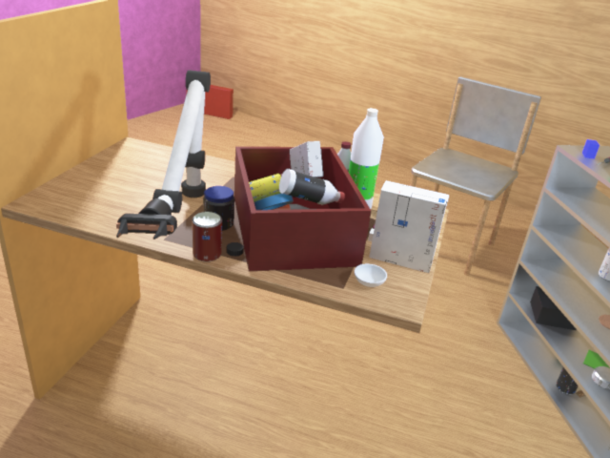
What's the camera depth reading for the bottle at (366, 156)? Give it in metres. About 1.65 m.
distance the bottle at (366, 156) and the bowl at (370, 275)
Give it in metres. About 0.39 m.
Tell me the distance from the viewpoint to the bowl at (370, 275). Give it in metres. About 1.44 m.
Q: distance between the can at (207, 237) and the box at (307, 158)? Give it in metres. About 0.35 m.
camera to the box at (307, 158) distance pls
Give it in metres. About 1.51 m.
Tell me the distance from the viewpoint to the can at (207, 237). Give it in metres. About 1.39 m.
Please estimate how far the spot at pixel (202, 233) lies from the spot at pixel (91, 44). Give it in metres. About 0.83 m.
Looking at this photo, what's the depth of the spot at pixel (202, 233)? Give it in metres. About 1.39 m.
